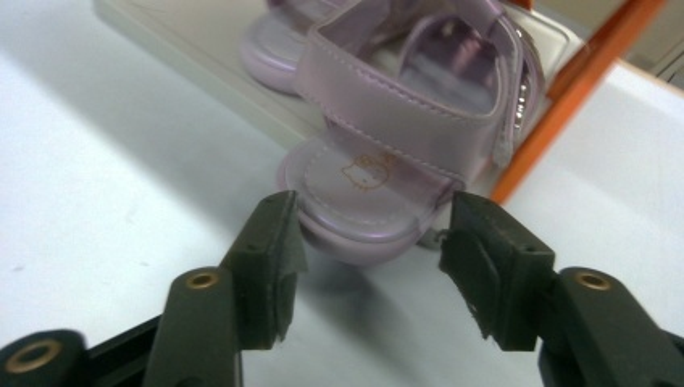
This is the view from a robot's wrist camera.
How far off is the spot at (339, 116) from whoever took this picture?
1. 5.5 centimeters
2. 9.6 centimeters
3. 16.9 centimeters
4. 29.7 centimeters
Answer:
2
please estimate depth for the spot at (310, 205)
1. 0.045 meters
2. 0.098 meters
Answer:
2
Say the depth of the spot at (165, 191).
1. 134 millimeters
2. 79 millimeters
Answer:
1
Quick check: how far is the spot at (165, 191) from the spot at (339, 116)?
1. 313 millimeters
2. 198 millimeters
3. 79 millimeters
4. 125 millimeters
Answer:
3
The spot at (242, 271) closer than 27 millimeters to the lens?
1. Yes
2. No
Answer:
2
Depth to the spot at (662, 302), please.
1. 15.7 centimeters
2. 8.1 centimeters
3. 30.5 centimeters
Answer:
1
